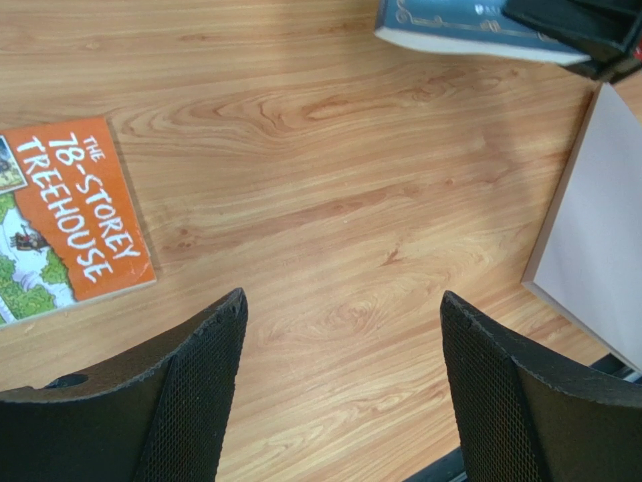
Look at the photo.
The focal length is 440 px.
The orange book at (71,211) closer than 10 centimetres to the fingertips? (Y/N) N.
